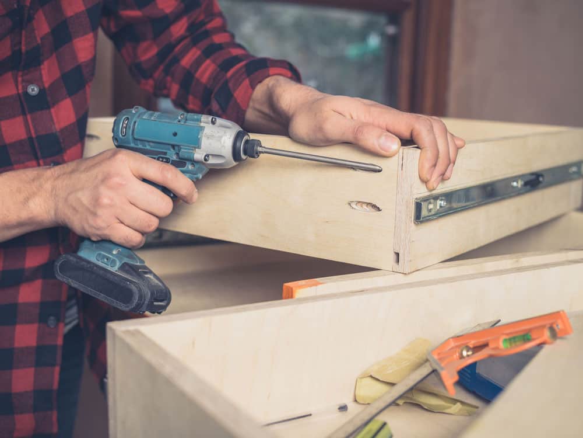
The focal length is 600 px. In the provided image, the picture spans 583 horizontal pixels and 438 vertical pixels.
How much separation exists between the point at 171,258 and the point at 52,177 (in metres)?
0.36

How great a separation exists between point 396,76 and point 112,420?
1.82 metres

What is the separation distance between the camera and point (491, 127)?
4.02 feet

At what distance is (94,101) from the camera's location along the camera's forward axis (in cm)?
157

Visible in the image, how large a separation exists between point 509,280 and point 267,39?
1354 millimetres

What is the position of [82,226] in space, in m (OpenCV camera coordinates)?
(-0.27, 0.01, 0.78)

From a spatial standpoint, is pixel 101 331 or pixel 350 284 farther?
pixel 101 331

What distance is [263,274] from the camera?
3.61 feet

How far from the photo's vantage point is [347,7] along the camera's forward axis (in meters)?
1.93

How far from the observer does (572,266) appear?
0.73 metres

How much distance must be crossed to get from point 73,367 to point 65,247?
0.82 feet

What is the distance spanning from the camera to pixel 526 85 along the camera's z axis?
7.56 ft

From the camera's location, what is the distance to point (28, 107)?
88 cm

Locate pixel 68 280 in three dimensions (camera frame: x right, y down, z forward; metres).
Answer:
(-0.29, 0.08, 0.78)

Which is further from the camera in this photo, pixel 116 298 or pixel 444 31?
pixel 444 31

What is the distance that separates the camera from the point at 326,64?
6.50ft

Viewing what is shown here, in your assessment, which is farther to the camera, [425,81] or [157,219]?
[425,81]

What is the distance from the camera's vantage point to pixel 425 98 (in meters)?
2.12

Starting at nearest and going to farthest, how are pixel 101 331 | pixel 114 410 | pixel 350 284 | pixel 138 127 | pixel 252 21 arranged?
pixel 114 410 → pixel 350 284 → pixel 138 127 → pixel 101 331 → pixel 252 21

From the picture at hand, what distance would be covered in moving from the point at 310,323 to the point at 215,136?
0.29 metres

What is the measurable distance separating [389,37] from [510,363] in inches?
65.7

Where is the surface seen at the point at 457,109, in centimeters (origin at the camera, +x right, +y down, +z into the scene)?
(62, -40, 221)

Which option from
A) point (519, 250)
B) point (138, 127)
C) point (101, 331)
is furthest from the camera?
point (519, 250)
